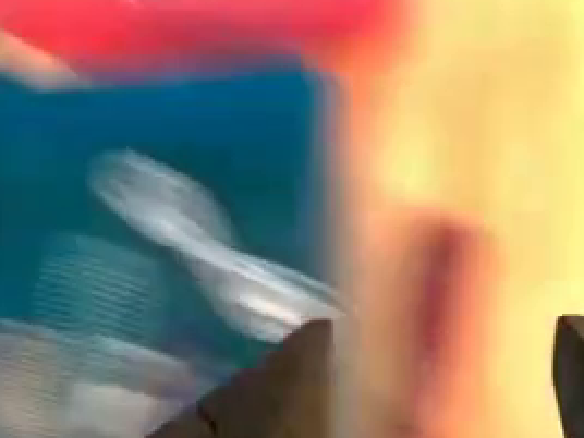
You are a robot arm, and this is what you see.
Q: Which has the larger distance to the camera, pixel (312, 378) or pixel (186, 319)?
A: Pixel (186, 319).
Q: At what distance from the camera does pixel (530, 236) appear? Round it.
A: 0.27m.
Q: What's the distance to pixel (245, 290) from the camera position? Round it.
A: 0.29m.
